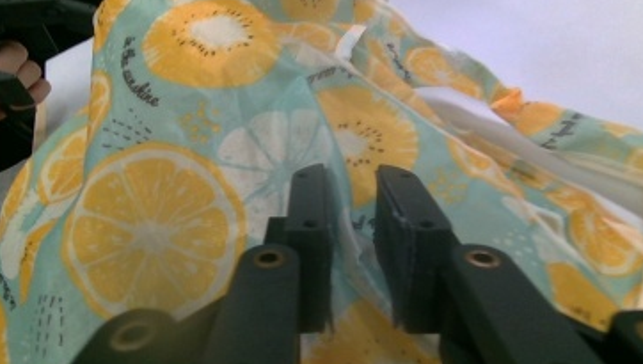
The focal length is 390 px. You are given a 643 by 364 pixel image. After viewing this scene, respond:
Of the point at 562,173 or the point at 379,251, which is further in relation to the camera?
the point at 562,173

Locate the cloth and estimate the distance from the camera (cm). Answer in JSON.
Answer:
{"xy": [210, 164], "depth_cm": 11.8}

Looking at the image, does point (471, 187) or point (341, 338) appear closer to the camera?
point (341, 338)

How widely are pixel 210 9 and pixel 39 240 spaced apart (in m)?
0.111

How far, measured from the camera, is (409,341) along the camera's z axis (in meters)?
0.088

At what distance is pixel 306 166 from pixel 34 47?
0.316 metres

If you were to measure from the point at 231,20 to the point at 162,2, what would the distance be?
1.31 inches

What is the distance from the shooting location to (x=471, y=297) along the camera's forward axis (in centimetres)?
6.1

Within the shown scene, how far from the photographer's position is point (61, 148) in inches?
6.48

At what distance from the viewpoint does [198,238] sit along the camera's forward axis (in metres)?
0.099

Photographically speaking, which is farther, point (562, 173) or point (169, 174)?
point (562, 173)

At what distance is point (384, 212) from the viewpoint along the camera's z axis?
0.093m

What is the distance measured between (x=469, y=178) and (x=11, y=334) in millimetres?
147

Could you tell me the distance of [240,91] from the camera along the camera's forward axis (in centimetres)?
13.6

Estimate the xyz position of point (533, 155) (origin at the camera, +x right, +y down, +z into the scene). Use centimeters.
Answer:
(11.5, -1.4, 20.9)

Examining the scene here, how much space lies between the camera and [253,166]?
12.0 centimetres

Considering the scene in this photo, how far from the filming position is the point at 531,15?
0.283m

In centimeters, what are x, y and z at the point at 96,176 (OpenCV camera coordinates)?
(-6.5, -0.2, 11.1)
